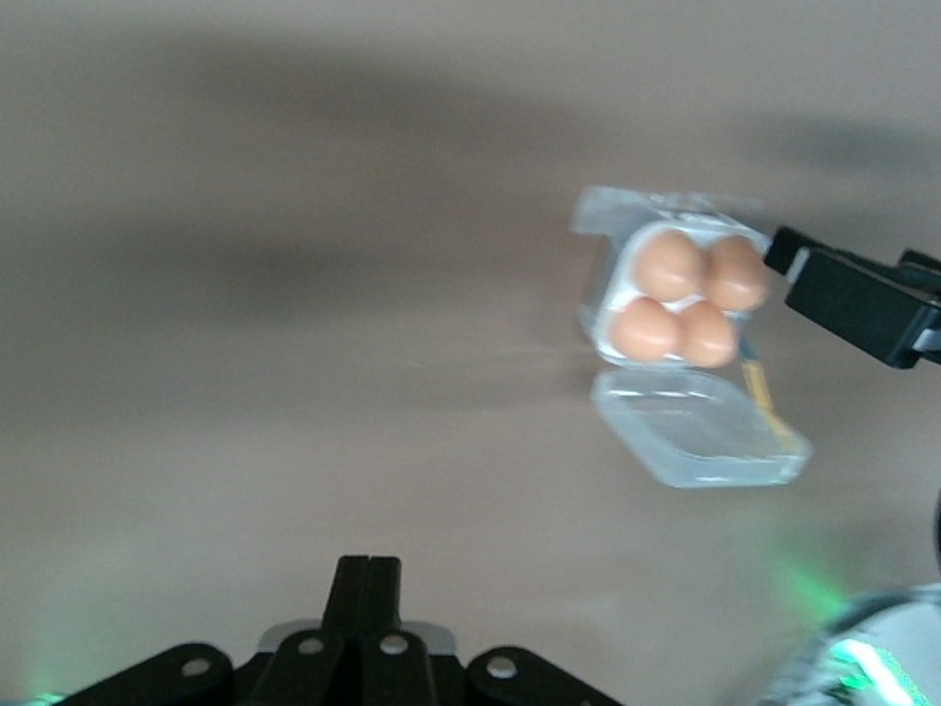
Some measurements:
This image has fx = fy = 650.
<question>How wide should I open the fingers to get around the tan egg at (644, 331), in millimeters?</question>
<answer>40 millimeters, roughly.</answer>
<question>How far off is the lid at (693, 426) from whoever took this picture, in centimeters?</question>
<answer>41.7 centimeters from the camera.</answer>
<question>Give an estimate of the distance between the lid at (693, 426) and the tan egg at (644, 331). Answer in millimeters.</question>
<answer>~73 millimeters</answer>
